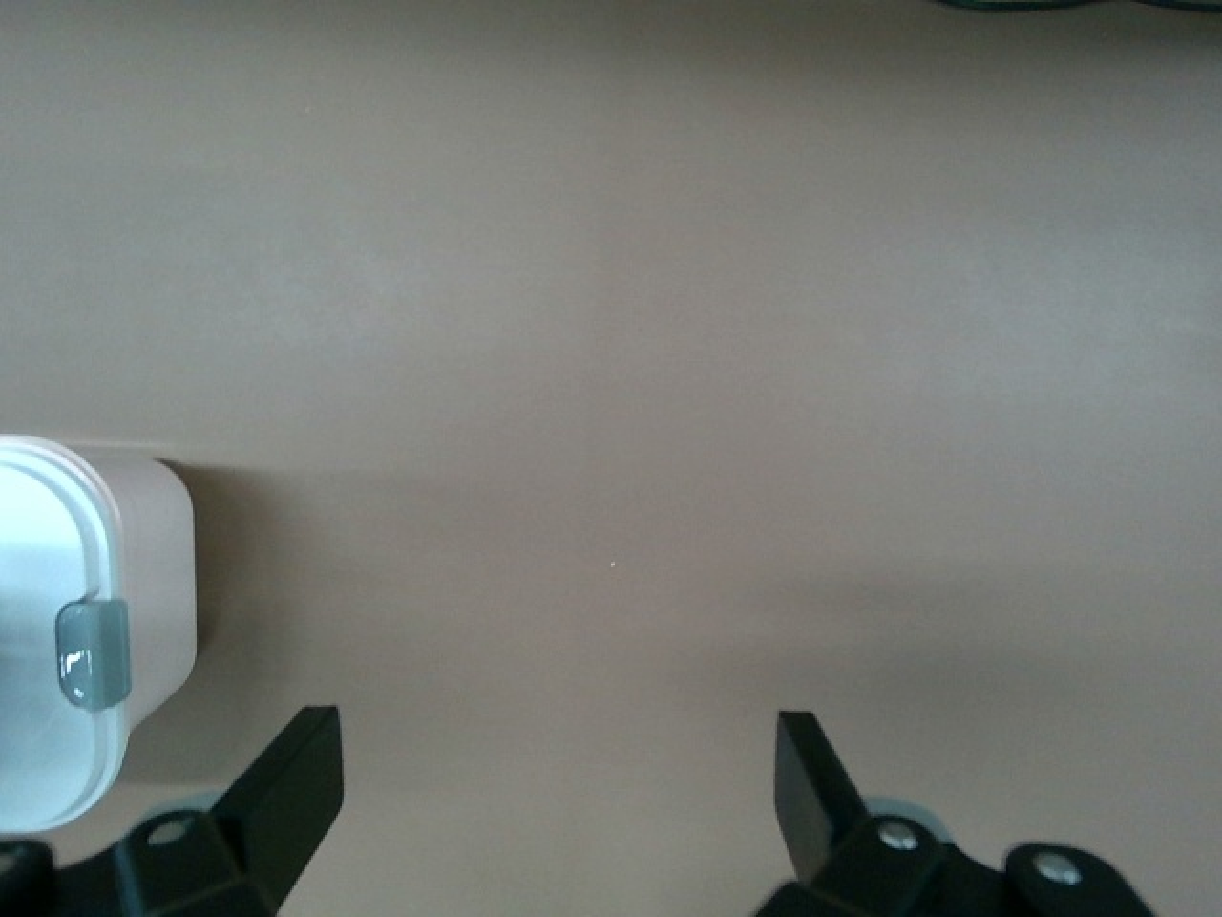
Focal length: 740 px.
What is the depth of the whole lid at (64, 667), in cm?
45.4
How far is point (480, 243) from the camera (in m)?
0.57
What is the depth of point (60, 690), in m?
0.44
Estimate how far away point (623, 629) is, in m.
0.59
